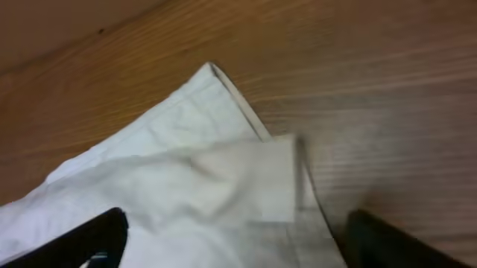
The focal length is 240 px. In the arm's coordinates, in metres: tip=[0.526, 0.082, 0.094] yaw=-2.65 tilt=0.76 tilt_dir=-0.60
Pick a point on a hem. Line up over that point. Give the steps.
Hem: pixel (238, 104)
Spot straight below the gripper: (289, 206)
Error right in the picture ≈ -0.043 m
Error up in the picture ≈ 0.089 m
Picture right, in the arm's axes = (cos(yaw), sin(yaw)) = (cos(-2.65), sin(-2.65)) = (-0.882, -0.472)
Picture up, in the arm's axes = (-sin(yaw), cos(yaw)) = (0.472, -0.882)
Move = error right · picture right + error up · picture up = -0.043 · (-0.882, -0.472) + 0.089 · (0.472, -0.882) = (0.080, -0.058) m
New position = tip + move = (0.526, 0.082) + (0.080, -0.058) = (0.606, 0.024) m
Distance to move = √(0.080² + (-0.058)²) = 0.099 m
Lined up before the move (within 0.02 m)? 0.099 ≥ 0.02, so no
